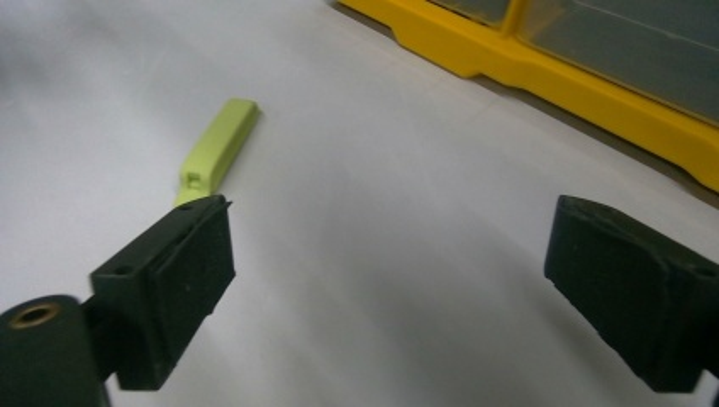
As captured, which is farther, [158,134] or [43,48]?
[43,48]

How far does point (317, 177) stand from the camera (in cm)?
16.1

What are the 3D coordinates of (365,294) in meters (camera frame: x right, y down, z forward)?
(0.002, 0.032, 0.129)

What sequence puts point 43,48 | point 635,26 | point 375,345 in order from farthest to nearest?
point 43,48 > point 635,26 > point 375,345

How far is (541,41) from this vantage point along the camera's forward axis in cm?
17.7

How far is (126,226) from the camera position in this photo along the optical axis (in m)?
0.142

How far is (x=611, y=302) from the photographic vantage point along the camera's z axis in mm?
78

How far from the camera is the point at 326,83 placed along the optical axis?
20.3 centimetres

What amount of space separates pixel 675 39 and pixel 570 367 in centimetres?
13.1

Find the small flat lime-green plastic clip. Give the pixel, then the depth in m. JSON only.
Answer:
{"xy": [216, 146], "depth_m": 0.154}

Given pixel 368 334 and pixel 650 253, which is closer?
pixel 650 253

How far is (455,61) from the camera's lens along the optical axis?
0.205 metres

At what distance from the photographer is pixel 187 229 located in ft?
0.242

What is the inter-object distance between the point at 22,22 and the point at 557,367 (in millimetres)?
336

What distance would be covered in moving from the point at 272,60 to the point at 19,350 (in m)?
0.195

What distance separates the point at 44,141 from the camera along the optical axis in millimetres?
168

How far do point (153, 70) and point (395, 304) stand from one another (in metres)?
0.185

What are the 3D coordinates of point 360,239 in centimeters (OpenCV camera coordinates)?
(0.1, 1.4, 14.2)
